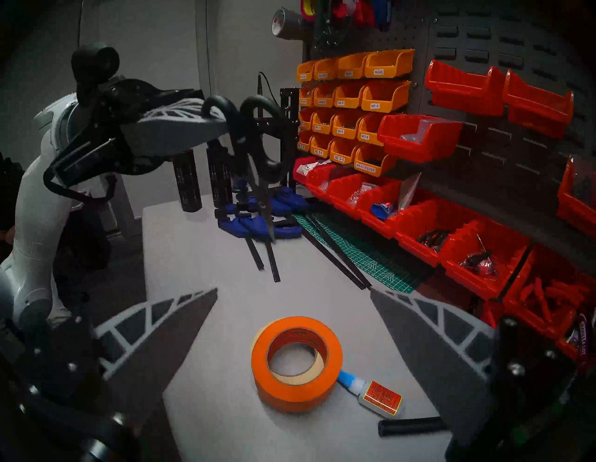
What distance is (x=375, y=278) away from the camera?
0.486m

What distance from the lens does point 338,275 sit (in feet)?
1.619

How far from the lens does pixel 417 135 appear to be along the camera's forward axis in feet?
1.274

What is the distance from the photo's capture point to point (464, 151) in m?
0.435

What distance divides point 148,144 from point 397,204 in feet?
1.714

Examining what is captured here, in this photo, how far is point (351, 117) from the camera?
626 millimetres

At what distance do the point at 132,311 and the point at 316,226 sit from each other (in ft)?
1.958

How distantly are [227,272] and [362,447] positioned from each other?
0.391 meters

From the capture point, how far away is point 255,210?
67.8 centimetres

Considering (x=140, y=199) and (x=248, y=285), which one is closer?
(x=248, y=285)

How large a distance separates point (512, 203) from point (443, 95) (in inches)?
10.23

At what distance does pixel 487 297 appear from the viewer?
316mm

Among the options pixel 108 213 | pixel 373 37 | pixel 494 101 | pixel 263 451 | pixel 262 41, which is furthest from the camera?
pixel 108 213

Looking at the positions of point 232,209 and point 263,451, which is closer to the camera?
point 263,451

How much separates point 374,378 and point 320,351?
0.298 ft

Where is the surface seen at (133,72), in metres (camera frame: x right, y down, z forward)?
(-1.326, -1.296, 1.564)

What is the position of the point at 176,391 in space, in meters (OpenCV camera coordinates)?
(-0.163, 0.226, 0.276)

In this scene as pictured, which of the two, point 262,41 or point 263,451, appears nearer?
point 263,451

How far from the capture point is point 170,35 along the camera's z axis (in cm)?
157.8

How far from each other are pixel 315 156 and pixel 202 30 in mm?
1973

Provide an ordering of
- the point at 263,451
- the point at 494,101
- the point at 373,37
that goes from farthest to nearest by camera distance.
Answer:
the point at 373,37, the point at 494,101, the point at 263,451

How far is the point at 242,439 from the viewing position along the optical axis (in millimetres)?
232

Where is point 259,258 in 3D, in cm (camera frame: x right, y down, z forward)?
(-8.1, 6.9, 52.6)
